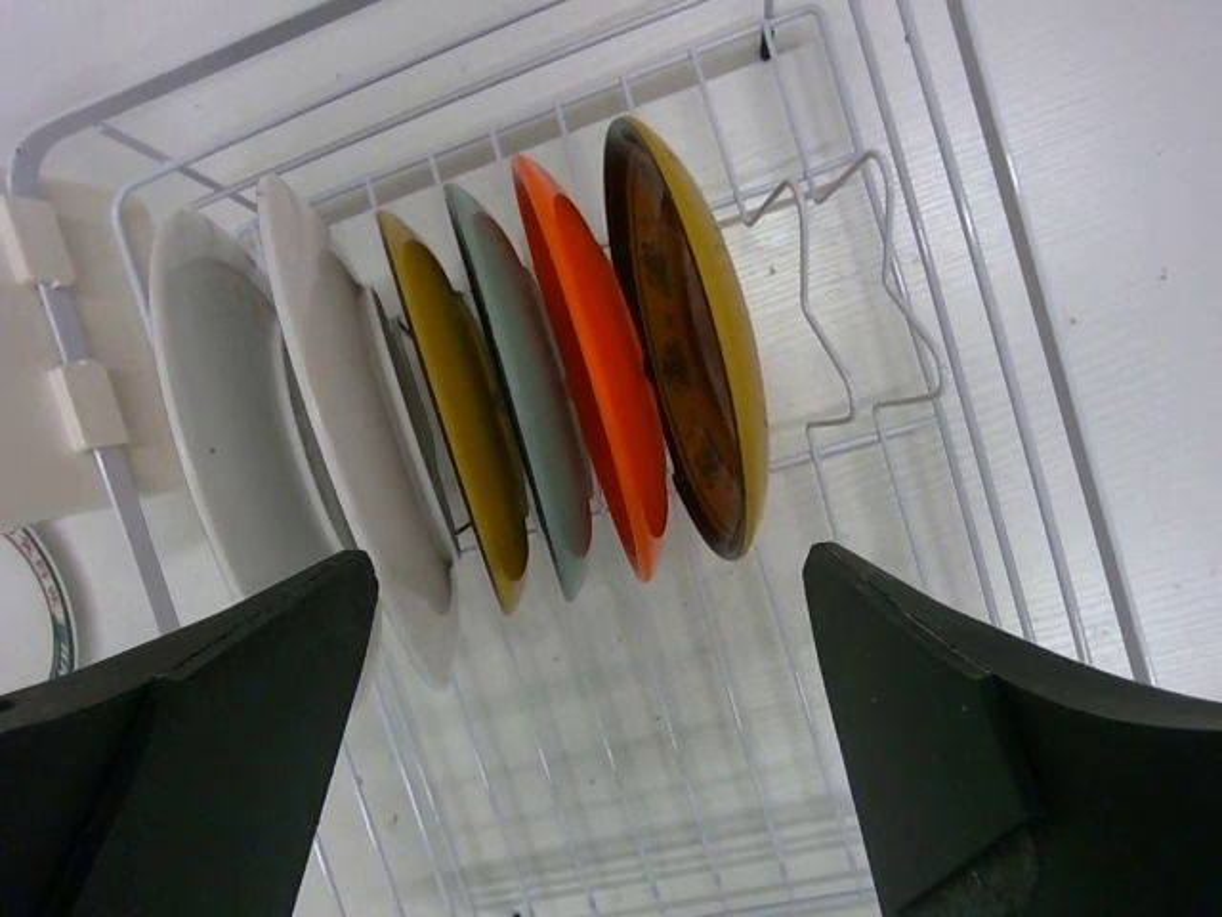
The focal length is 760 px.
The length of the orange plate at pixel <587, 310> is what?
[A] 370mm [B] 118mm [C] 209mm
B
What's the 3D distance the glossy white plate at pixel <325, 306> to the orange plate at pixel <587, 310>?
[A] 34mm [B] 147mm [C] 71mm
C
